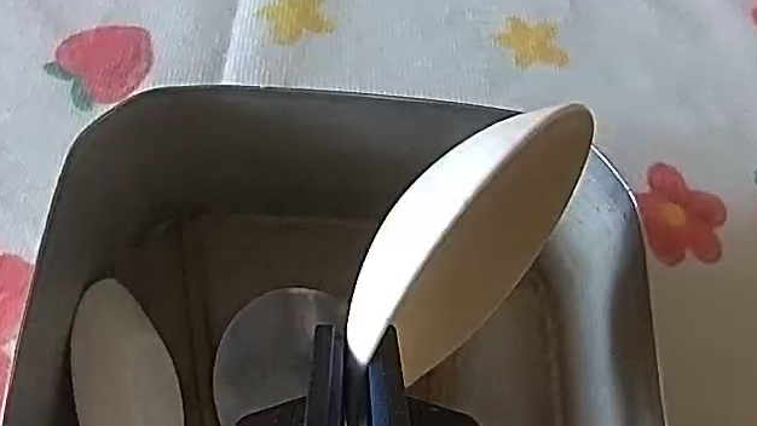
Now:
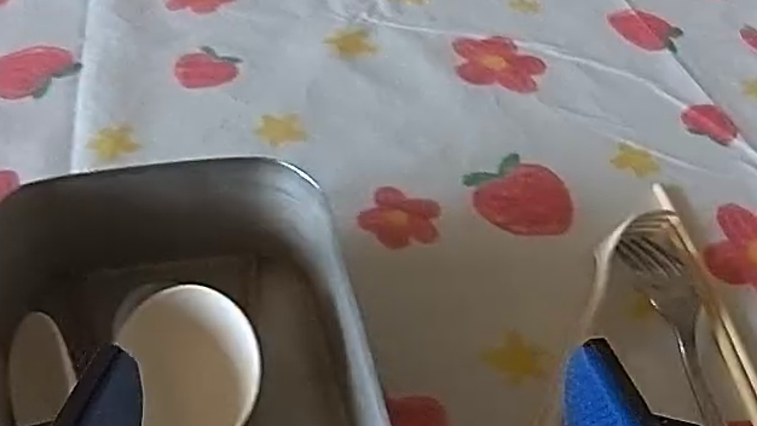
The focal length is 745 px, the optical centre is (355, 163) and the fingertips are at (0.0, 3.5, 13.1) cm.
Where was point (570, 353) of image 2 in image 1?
out of view
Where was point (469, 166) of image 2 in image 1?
out of view
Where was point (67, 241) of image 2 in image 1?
[204, 168]
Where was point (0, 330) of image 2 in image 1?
[78, 283]
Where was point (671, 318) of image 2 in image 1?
out of view
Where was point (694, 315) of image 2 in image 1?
out of view
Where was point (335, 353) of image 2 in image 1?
[569, 413]
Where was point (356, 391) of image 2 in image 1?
out of view
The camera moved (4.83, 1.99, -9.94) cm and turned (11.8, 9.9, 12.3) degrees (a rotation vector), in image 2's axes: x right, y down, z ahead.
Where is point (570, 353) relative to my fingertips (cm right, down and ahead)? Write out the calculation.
In image 1: out of view, so can't triangulate
Depth ≈ 27.7 cm
Right of the camera ≈ 8.4 cm
Down from the camera ≈ 7.4 cm
From the fingertips = (right, down, depth) − fingertips = (8.4, 7.4, 27.7) − (0.0, 3.5, 13.1) = (8.4, 3.9, 14.6) cm
If I closed now, would that point be between the fingertips? no
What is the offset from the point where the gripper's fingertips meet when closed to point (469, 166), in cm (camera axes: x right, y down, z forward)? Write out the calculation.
In image 1: out of view, so can't triangulate
Depth ≈ 35.2 cm
Right of the camera = (x − centre x) × depth ÷ focal length = (469 − 355) × 35.2 ÷ 745 = 5.4 cm
Down from the camera = (y − centre y) × depth ÷ focal length = (166 − 163) × 35.2 ÷ 745 = 0.1 cm
From the fingertips = (right, down, depth) − fingertips = (5.4, 0.1, 35.2) − (0.0, 3.5, 13.1) = (5.4, -3.4, 22.1) cm
If I closed now, would that point be between the fingertips? no
